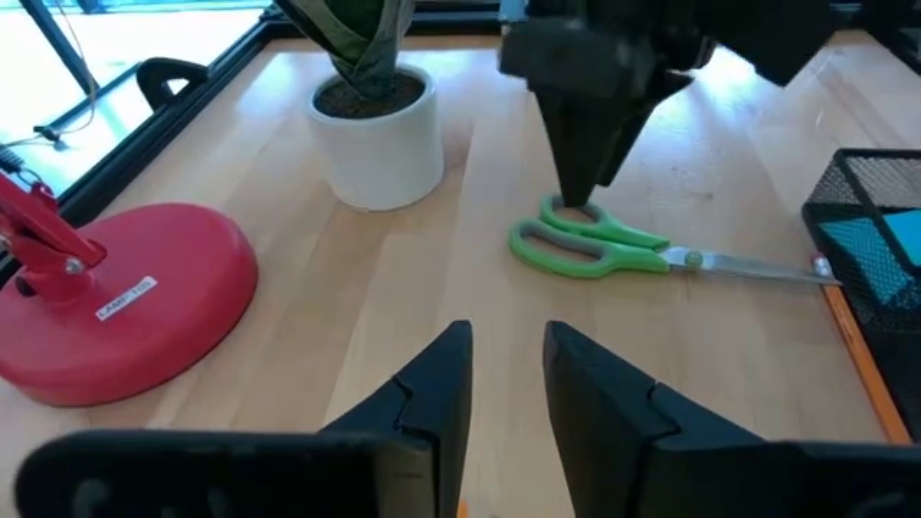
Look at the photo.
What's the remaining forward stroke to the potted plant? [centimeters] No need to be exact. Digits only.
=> 24
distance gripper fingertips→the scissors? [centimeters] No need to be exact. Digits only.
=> 22
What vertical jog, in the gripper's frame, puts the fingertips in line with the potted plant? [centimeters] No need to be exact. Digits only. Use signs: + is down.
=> -4
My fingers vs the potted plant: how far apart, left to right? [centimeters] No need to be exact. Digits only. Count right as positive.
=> -8
